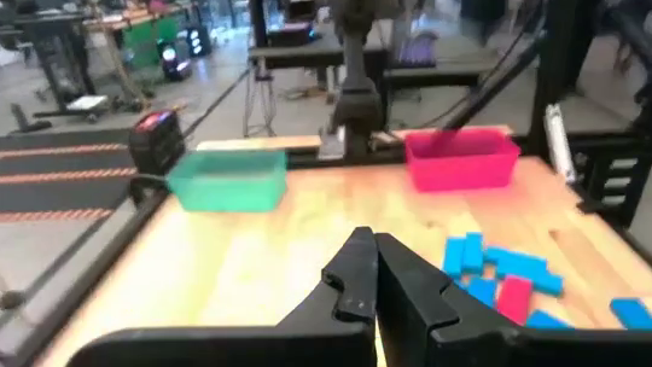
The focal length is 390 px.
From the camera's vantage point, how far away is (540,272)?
46.3cm

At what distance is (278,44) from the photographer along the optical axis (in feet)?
4.309

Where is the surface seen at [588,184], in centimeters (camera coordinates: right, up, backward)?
(54.6, -0.1, -78.0)

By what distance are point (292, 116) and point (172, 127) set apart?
1.095 meters

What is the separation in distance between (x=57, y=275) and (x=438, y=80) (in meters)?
2.031

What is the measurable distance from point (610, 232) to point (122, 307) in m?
0.676

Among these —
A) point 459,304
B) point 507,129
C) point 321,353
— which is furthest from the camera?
point 507,129

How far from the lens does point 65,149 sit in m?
3.519

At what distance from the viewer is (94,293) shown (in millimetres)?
538

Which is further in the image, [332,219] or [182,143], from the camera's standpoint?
[182,143]

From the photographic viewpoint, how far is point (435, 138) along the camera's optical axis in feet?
2.497

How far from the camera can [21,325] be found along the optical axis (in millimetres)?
1730

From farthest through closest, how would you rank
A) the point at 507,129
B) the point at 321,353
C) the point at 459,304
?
the point at 507,129 > the point at 459,304 > the point at 321,353

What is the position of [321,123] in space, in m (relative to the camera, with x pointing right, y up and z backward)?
(-0.033, 0.520, -3.418)

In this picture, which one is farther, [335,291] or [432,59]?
[432,59]

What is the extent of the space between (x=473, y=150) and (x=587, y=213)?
0.232 m

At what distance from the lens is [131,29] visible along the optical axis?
14.685 feet

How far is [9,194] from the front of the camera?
2.864 meters

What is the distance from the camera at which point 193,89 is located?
4749mm

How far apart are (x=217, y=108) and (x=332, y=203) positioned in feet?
12.454

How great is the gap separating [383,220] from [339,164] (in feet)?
0.734

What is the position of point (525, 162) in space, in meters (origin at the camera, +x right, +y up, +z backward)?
(0.397, 0.042, -0.754)

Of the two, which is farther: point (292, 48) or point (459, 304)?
point (292, 48)
